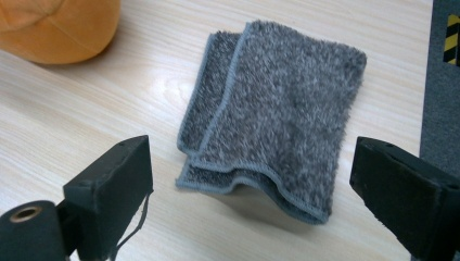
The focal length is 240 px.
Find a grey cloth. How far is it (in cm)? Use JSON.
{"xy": [280, 78], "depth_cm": 17.9}
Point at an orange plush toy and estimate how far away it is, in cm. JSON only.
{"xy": [56, 32], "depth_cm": 17.4}
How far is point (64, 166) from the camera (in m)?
0.19
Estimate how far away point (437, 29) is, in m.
1.13
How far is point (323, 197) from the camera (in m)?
0.15
